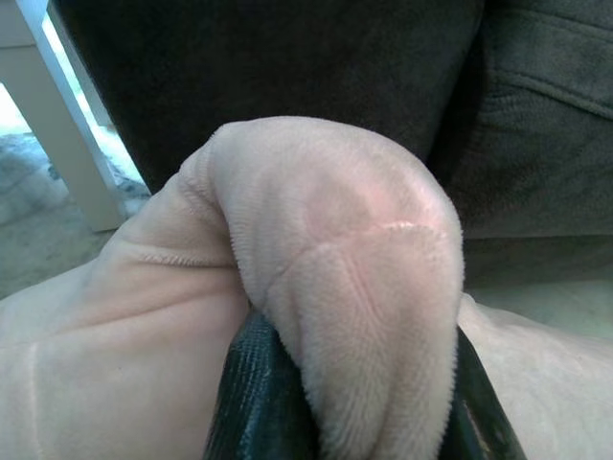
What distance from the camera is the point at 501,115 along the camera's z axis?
0.225 metres

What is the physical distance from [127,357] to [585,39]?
0.862ft

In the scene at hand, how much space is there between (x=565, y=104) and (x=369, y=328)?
0.229 m

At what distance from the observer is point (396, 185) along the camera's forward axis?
64 millimetres

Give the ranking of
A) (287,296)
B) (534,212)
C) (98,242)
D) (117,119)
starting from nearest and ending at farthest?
(287,296), (117,119), (534,212), (98,242)

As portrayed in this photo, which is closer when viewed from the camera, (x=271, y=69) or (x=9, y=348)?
(x=9, y=348)

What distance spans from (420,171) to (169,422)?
0.285 ft

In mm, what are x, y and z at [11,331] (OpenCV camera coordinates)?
(-88, 31, 112)

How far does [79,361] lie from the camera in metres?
0.103

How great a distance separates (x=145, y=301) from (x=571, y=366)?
0.134 m

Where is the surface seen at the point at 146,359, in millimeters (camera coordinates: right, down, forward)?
(-45, 37, 104)

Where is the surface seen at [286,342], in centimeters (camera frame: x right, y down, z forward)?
(-0.4, 1.9, 6.2)

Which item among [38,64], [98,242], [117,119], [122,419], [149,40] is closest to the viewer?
[122,419]

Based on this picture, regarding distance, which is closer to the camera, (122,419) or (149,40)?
(122,419)

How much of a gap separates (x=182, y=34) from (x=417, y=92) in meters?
0.127

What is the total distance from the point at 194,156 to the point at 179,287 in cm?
3.8

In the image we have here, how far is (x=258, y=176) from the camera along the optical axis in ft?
0.242

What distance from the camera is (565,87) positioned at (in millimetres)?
214

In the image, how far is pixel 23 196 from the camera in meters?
0.674

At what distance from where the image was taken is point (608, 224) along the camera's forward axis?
0.301 metres

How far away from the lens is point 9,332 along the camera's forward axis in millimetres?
112

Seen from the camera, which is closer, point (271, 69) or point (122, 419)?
point (122, 419)

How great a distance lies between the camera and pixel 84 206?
1.851 feet
